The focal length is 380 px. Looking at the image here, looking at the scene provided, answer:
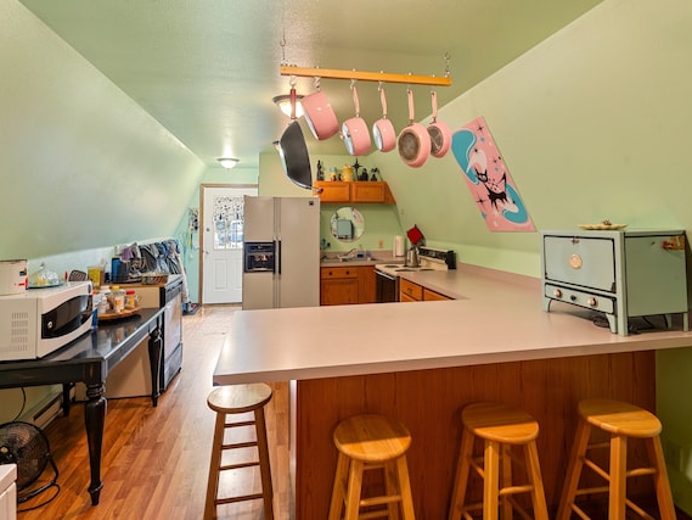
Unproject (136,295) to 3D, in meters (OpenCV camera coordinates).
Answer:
(-1.62, 0.27, 2.96)

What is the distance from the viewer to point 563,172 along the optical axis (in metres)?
2.04

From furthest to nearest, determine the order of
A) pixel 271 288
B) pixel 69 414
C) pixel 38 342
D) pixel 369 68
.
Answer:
pixel 271 288, pixel 69 414, pixel 369 68, pixel 38 342

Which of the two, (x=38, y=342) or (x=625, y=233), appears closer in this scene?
(x=625, y=233)

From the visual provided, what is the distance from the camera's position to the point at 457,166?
9.73ft

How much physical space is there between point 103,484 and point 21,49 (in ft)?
6.99

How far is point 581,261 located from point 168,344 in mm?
3141

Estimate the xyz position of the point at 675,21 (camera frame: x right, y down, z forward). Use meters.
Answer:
(1.11, -0.80, 1.27)

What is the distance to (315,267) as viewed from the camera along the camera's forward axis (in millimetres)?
4339

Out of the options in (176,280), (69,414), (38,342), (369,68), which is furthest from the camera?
(176,280)

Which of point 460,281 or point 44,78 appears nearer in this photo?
point 44,78

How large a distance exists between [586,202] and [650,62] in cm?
78

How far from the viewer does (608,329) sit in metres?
1.58

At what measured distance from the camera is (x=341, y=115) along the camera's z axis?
10.1ft

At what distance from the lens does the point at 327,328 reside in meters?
1.62

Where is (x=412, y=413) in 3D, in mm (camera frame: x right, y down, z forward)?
(281, 641, 1586)

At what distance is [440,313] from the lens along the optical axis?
1.89 m

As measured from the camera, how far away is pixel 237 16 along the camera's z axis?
164cm

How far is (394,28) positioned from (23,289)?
87.1 inches

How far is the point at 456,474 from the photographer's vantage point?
1.55m

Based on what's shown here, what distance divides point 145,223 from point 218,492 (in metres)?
3.32

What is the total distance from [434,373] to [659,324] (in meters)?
1.02

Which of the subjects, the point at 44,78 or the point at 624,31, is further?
the point at 44,78
